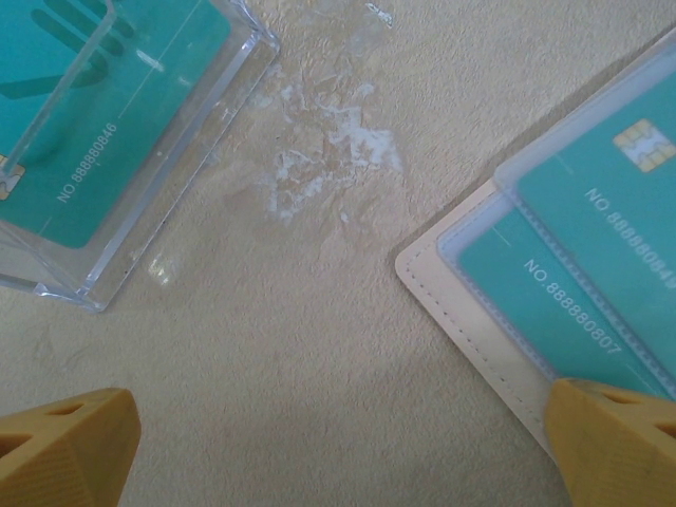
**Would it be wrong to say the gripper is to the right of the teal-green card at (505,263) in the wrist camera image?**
yes

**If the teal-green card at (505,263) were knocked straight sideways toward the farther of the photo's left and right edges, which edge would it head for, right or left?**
left

